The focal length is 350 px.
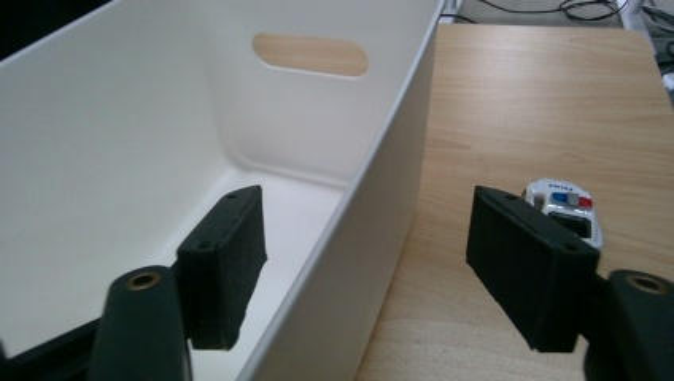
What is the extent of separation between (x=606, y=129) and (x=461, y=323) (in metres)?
0.213

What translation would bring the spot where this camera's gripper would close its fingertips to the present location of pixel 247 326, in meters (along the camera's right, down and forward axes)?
(-0.064, 0.079, 0.102)

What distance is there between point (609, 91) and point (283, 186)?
30.5cm

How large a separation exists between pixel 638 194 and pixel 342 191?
0.687 ft

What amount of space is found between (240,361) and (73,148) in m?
0.159

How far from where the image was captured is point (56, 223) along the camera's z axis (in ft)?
0.651

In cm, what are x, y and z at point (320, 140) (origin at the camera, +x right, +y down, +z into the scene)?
(-1.2, -3.8, 26.5)

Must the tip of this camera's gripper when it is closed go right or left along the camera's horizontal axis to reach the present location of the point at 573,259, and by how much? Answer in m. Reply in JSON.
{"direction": "right", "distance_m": 0.040}

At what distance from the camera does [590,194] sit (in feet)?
0.804

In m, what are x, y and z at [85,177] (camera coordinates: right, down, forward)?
(-0.153, -0.008, 0.209)

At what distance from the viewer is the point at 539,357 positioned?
0.604 ft

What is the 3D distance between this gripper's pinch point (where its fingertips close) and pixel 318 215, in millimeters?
152

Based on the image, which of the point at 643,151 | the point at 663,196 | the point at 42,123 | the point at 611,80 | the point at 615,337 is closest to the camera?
the point at 615,337

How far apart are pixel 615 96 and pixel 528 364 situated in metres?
0.261

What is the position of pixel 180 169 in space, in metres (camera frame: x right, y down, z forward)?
(-0.118, -0.016, 0.260)

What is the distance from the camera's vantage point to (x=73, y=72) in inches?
7.57

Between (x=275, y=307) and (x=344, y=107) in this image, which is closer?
(x=275, y=307)

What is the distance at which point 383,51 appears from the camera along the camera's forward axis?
0.214 metres

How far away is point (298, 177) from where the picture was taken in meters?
0.286

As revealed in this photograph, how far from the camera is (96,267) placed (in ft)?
0.719

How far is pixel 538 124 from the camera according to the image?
0.972 feet

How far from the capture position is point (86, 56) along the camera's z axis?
0.195 meters

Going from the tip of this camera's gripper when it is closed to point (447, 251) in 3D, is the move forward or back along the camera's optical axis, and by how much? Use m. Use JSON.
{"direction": "forward", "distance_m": 0.119}

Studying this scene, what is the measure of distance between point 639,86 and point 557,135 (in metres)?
0.106

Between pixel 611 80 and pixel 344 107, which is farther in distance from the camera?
pixel 611 80

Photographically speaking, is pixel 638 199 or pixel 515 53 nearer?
pixel 638 199

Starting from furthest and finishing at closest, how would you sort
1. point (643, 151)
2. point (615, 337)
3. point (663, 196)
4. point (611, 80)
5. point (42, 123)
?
point (611, 80) > point (643, 151) > point (663, 196) > point (42, 123) > point (615, 337)
